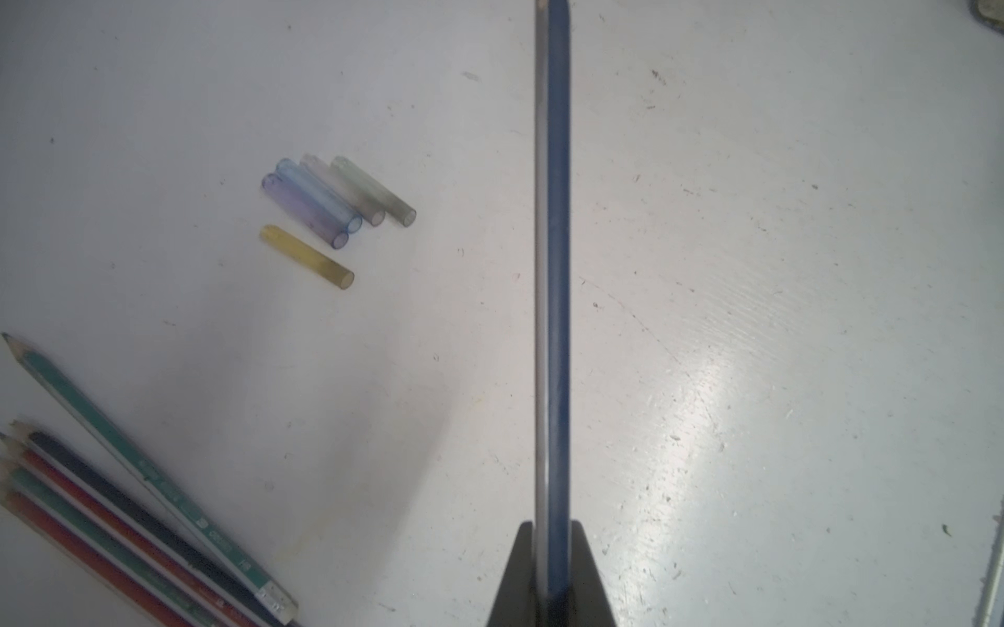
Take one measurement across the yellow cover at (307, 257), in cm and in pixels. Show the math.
Actual size: about 5.6 cm
Edge pixels: (262, 229), (351, 284)
Apparent size = sqrt((351 - 262)^2 + (284 - 229)^2) = 105 px
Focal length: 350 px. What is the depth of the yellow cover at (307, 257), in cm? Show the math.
Distance from the camera = focal length * actual size / apparent size = 350 * 5.6 / 105 = 18.7 cm
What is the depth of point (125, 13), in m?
0.191
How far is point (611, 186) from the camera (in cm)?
20.4
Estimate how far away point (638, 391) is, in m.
0.195
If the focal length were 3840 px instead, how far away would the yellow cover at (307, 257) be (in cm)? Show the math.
Distance from the camera = focal length * actual size / apparent size = 3840 * 5.6 / 105 = 204.8 cm
